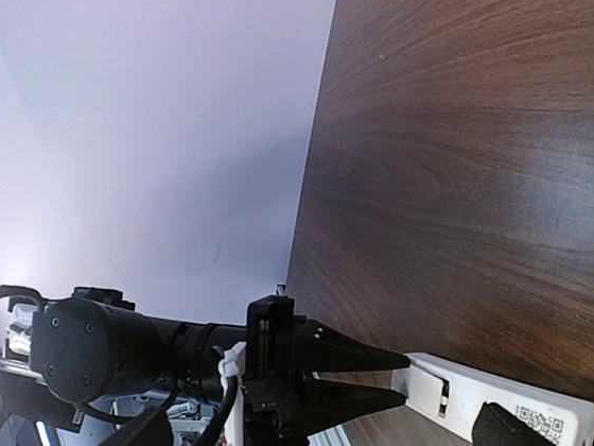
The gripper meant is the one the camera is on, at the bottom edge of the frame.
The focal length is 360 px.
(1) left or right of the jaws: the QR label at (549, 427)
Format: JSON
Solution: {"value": "right"}
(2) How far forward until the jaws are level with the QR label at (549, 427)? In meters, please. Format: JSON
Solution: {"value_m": 0.011}
